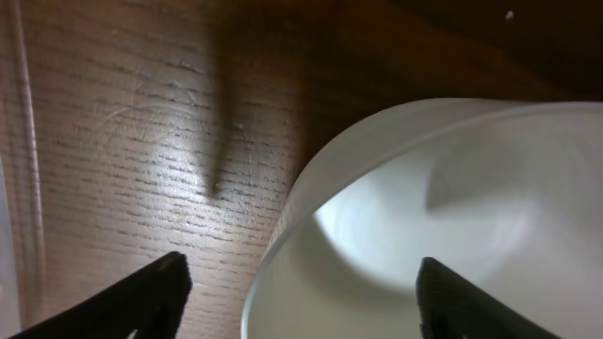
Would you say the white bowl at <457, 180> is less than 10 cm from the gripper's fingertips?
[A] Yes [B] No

[A] Yes

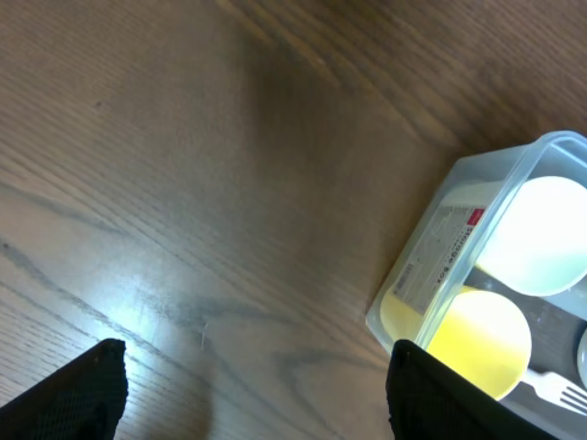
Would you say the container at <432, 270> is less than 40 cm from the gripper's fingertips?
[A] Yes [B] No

[A] Yes

